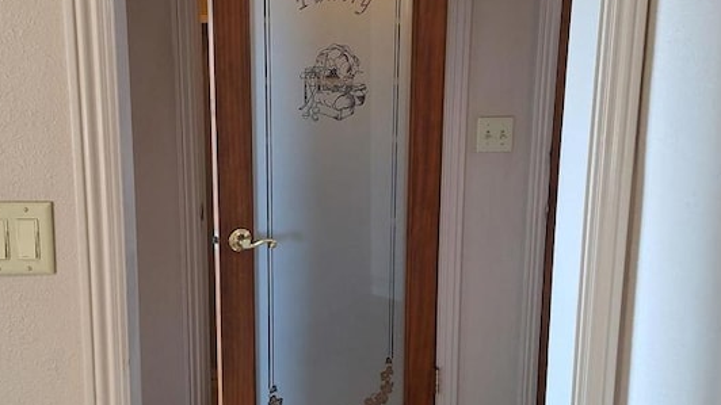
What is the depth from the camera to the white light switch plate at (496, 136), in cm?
250.8
